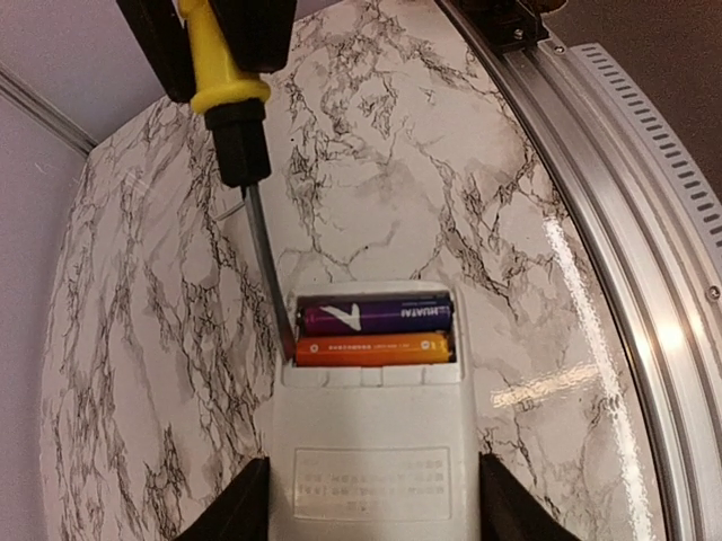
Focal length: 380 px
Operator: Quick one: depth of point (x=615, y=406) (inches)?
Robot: 7.9 in
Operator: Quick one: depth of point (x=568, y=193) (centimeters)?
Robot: 26.3 cm
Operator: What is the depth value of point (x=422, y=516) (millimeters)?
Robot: 76 mm
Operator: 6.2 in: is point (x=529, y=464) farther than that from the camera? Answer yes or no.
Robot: yes
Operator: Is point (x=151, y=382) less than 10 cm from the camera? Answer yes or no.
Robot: no
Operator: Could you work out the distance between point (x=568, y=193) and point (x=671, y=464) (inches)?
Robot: 8.3 in
